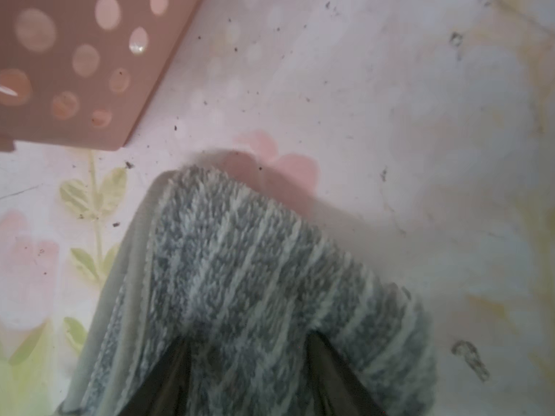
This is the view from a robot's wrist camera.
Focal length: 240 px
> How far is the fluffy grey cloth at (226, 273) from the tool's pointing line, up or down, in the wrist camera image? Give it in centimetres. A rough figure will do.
up: 3cm
